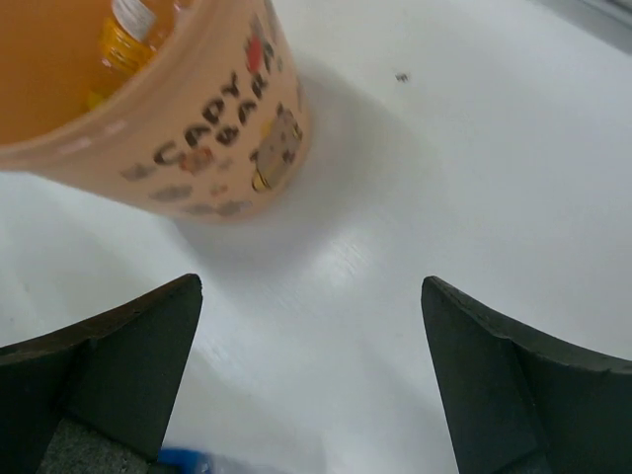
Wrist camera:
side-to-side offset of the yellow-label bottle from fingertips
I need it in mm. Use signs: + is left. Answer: 153
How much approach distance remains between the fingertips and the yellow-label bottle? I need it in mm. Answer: 261
